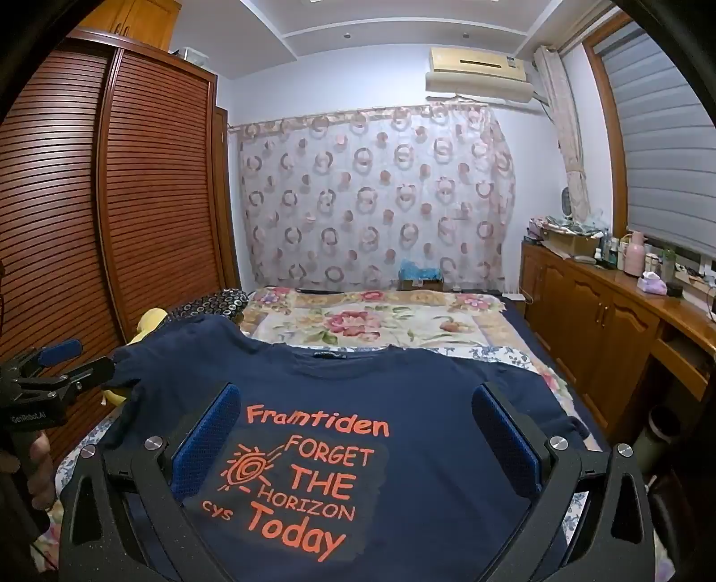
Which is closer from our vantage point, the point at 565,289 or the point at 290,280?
the point at 565,289

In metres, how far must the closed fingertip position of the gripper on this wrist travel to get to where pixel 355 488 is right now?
0.16

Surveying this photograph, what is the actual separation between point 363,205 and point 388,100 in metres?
0.89

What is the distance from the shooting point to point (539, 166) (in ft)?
5.35

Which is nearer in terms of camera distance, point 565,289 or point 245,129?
point 565,289

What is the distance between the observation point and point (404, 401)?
1.097 feet

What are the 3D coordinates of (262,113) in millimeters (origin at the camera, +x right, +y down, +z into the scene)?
(-791, -1660, 1854)

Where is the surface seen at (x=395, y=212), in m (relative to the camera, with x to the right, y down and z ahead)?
(0.304, -0.712, 1.987)

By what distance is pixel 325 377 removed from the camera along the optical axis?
0.39m

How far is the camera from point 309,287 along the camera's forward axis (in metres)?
2.29

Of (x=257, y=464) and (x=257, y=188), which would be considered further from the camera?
(x=257, y=188)

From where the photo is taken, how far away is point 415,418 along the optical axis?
30.5 cm

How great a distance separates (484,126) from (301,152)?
1.45 metres

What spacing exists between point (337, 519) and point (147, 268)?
43.48 inches

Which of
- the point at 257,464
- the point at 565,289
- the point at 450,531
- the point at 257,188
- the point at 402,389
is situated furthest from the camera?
the point at 257,188

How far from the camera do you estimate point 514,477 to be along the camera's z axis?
2.60 inches

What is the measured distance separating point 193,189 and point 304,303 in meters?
0.84

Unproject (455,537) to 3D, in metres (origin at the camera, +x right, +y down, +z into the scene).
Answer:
(0.082, 0.187, 0.158)

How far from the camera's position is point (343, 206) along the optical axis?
203.2cm

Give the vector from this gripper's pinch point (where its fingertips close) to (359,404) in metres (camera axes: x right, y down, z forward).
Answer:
(0.004, 0.086, 0.208)

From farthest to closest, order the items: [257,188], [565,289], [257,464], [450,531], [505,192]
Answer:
[257,188]
[505,192]
[565,289]
[257,464]
[450,531]

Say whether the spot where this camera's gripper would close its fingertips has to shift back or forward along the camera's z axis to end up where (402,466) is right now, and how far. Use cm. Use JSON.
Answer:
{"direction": "forward", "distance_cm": 11.3}

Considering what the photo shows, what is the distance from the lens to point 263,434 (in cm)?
28.9

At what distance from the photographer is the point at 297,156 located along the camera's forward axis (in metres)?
1.95

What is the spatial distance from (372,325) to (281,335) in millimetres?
380

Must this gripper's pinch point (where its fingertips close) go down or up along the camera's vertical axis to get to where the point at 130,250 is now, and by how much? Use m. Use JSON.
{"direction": "up", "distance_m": 0.250}

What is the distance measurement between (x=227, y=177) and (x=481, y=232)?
205.9 centimetres
